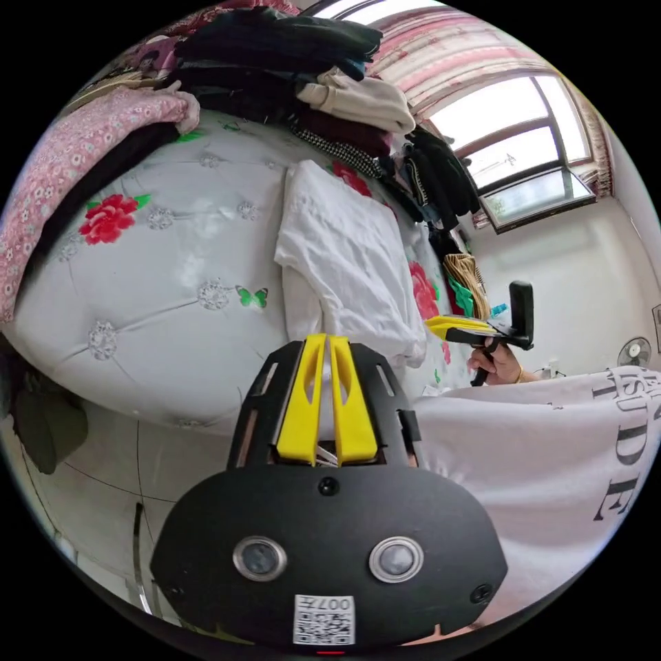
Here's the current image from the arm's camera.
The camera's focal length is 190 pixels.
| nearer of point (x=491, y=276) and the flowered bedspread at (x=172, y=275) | The flowered bedspread at (x=172, y=275) |
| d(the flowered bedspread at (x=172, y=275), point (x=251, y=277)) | 9 centimeters |
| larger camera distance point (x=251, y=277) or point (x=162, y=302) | Point (x=251, y=277) |
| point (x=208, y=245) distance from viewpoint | 18 centimeters |
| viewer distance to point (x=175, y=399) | 14 centimeters |
